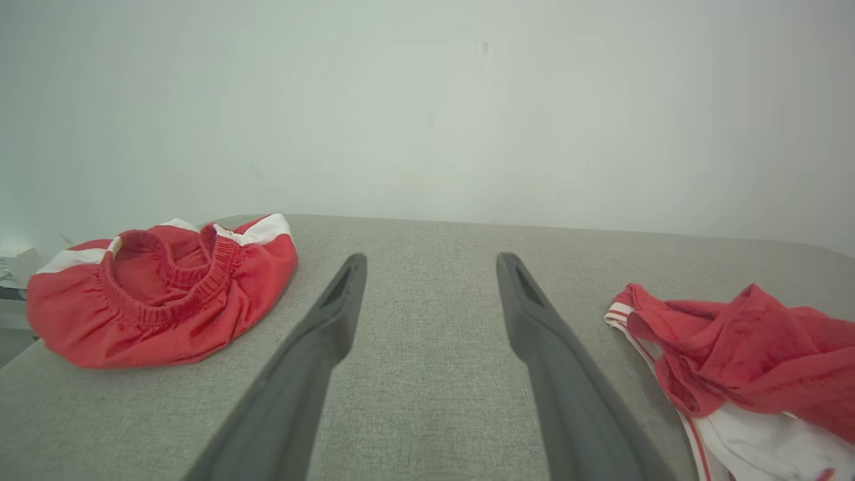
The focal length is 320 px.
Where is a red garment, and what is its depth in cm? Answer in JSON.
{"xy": [758, 355], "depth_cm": 19.9}
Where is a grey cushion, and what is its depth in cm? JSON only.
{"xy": [429, 408], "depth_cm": 20.7}
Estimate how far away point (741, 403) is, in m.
0.20
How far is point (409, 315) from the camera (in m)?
0.28
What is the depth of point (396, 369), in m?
0.23
